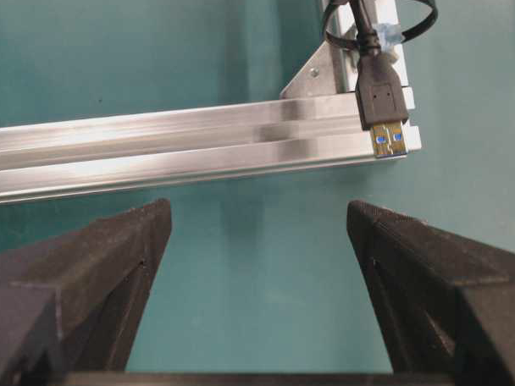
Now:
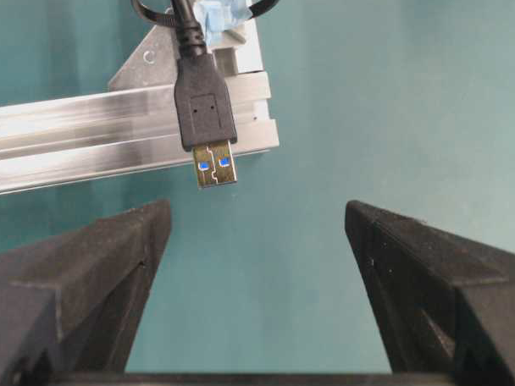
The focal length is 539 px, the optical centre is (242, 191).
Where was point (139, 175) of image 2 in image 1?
[293, 174]
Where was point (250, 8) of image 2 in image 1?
[403, 34]
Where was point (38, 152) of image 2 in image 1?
[224, 145]
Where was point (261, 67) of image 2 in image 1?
[407, 83]
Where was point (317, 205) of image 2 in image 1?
[444, 208]
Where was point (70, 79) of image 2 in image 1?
[241, 93]
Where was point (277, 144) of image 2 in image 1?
[420, 147]
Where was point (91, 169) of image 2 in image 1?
[267, 160]
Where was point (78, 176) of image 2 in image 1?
[256, 165]
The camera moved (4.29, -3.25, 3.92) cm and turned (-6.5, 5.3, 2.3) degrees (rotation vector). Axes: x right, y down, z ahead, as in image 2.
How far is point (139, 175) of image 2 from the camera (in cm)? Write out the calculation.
Same point in image 1: (293, 174)
Lens distortion: small
With the camera's turn undone = (293, 174) rotated by (6.5, -5.3, -2.3) degrees = (241, 111)
Parallax in x = 241 - 139 = 102 px
Pixels from centre = 241 - 242 = -1 px
Depth = (focal length × move right - pixels from centre × move ahead) / parallax = (539 × 4.29 - (-1) × 3.92) / 102 = (2312.31 - (-3.92)) / 102 = 2316.23 / 102 = 22.7 cm
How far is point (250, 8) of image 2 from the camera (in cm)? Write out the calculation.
Same point in image 1: (403, 34)
Lens distortion: small
With the camera's turn undone = (403, 34) rotated by (6.5, -5.3, -2.3) degrees = (348, -36)
Parallax in x = 348 - 250 = 98 px
Pixels from centre = 348 - 242 = 106 px
Depth = (focal length × move right - pixels from centre × move ahead) / parallax = (539 × 4.29 - 106 × 3.92) / 98 = (2312.31 - 415.52) / 98 = 1896.79 / 98 = 19.4 cm
